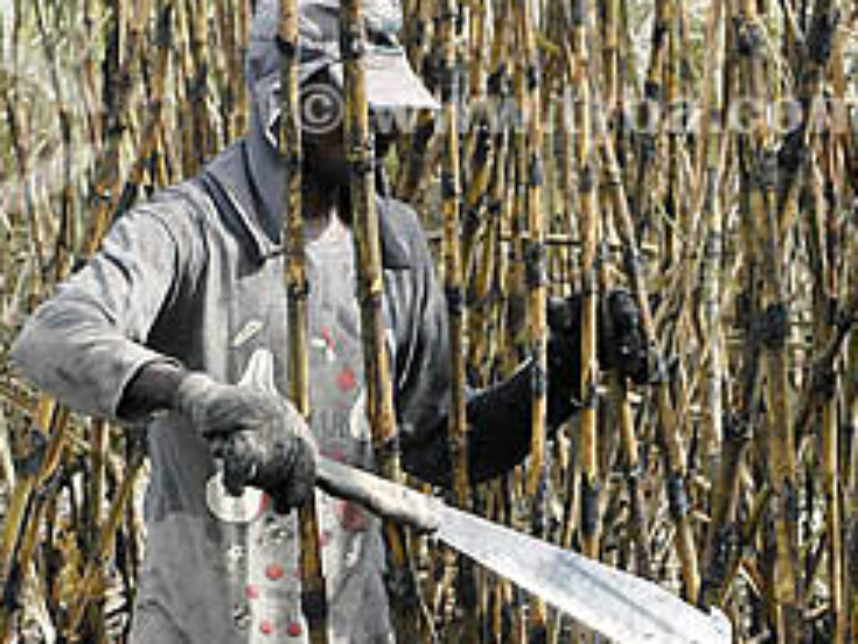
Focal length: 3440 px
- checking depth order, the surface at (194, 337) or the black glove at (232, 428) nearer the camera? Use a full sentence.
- Looking at the surface at (194, 337) and the black glove at (232, 428), the camera sits closer to the black glove at (232, 428).
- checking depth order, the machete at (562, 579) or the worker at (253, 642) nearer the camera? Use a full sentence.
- Looking at the machete at (562, 579) and the worker at (253, 642), the camera sits closer to the machete.
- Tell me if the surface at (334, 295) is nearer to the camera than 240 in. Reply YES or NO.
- YES
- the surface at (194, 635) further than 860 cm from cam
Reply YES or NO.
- NO
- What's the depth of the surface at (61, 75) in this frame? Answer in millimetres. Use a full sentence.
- In this image, the depth of the surface at (61, 75) is roughly 5622 mm.
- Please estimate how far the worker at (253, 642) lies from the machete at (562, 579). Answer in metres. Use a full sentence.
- As the crow flies, the worker at (253, 642) to the machete at (562, 579) is 0.710 m.
